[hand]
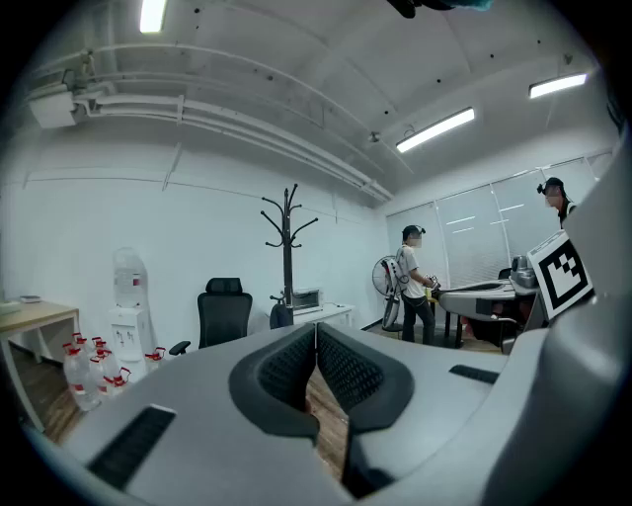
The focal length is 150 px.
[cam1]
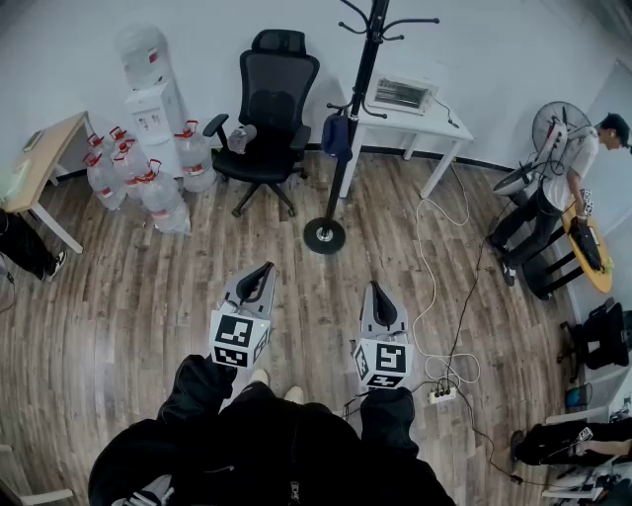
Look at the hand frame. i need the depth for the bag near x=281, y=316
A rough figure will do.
0.8 m

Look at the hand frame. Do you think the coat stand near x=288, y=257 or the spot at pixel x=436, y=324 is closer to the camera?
the coat stand near x=288, y=257

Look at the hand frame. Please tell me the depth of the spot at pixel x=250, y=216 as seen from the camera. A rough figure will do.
1.8 m

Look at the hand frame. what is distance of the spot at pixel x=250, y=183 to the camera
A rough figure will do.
1.9 m

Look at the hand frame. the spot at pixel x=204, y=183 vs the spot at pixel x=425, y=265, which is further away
the spot at pixel x=425, y=265

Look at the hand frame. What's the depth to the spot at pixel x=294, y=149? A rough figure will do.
1.8 m

